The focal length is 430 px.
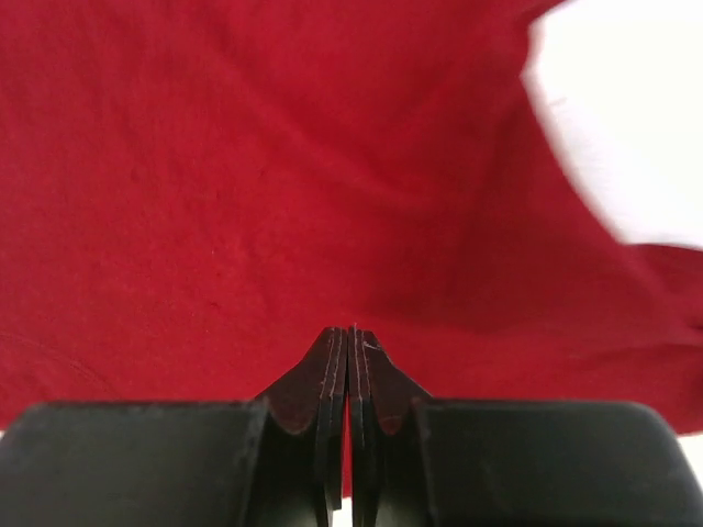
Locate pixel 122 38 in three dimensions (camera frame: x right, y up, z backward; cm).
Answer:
(-8.3, 8.2, -15.7)

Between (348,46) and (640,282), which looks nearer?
(348,46)

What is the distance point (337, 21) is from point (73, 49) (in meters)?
0.100

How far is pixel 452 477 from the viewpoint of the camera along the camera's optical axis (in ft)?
0.098

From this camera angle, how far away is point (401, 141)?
0.161 meters

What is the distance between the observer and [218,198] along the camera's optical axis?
17.8 cm

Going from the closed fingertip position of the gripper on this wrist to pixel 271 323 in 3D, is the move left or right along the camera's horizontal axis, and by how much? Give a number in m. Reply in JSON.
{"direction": "left", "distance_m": 0.033}

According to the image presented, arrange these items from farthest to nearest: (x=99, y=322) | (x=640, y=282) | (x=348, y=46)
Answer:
(x=99, y=322), (x=640, y=282), (x=348, y=46)

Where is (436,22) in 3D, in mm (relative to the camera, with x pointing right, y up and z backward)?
(30, 82, -146)

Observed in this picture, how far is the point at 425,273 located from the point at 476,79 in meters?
0.077

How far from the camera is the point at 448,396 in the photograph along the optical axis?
206 millimetres

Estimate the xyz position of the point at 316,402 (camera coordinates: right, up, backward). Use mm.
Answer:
(-6, -26, -79)

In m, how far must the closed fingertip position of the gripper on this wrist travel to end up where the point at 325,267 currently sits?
0.040

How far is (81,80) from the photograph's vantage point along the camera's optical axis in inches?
6.44

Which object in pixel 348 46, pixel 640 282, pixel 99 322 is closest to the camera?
pixel 348 46

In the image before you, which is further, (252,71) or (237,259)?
(237,259)

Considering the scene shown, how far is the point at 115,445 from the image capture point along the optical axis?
3.1 cm

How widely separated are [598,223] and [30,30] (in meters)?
0.226

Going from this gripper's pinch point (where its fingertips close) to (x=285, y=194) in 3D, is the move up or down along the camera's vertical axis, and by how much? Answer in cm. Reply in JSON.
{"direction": "up", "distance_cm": 4.6}

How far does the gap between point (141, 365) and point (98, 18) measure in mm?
154

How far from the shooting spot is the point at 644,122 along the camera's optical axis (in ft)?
0.506

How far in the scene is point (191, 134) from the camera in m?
0.168

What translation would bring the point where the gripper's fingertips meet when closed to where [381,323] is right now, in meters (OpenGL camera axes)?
(0.017, -0.009, -0.044)

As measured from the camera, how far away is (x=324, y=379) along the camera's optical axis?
0.307 feet

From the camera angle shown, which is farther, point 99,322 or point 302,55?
point 99,322

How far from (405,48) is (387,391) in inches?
4.71
